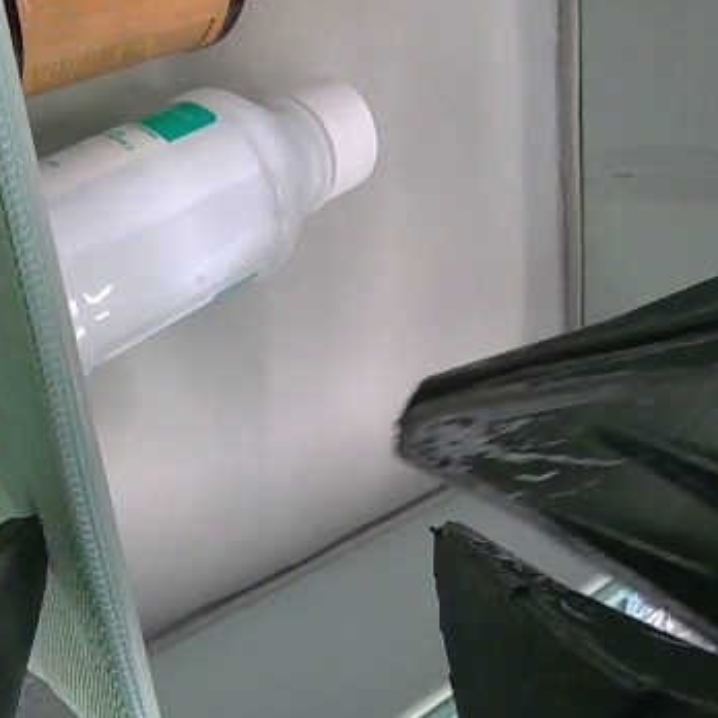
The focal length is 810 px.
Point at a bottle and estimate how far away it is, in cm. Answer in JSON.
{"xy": [184, 203], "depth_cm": 16.5}
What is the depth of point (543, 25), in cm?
27.4
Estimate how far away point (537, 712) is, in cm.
9.6
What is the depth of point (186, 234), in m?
0.165
